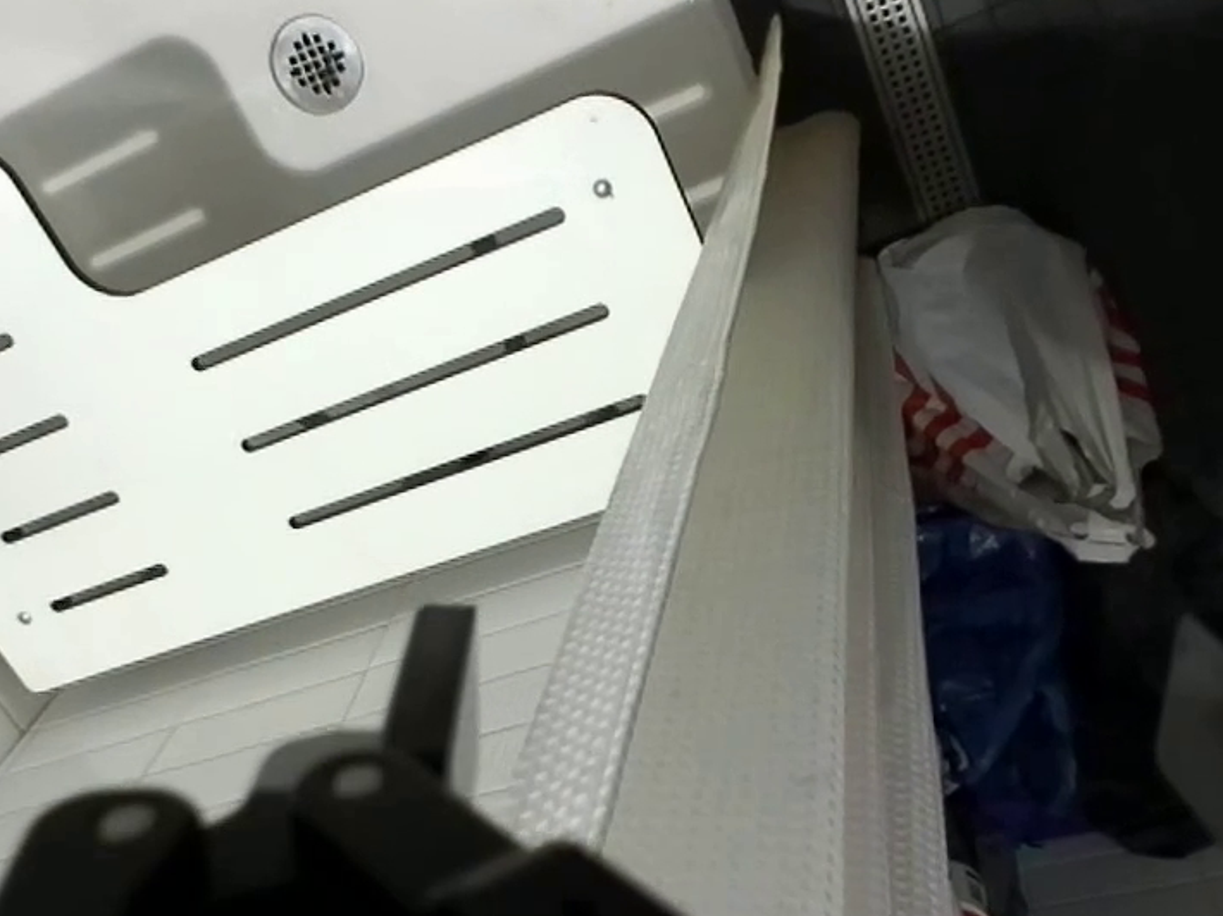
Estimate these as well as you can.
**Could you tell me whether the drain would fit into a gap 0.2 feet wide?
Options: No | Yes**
No

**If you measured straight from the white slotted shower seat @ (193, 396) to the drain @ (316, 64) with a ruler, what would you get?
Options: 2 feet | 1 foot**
2 feet

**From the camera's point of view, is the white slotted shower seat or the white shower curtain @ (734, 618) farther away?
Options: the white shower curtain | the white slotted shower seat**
the white slotted shower seat

